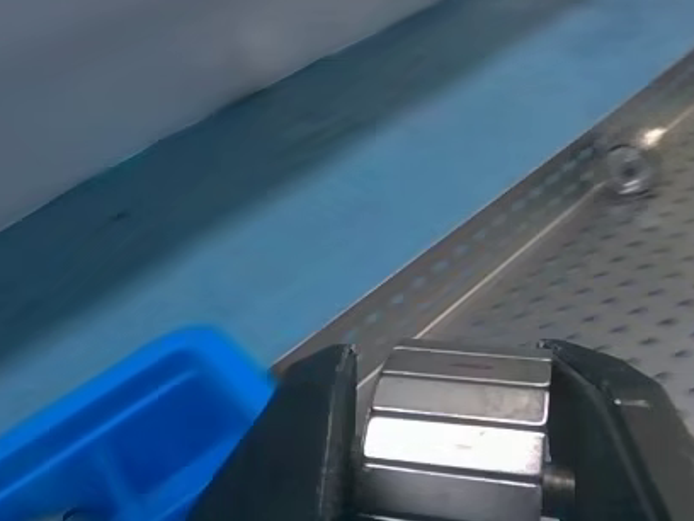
the spot at pixel 65,186 → the faceted silver roller at 451,474 length - 58.7 cm
sensor-to-spot at pixel 65,186 distance - 59.5 cm
the spot at pixel 449,419 / the spot at pixel 278,50 distance - 65.8 cm
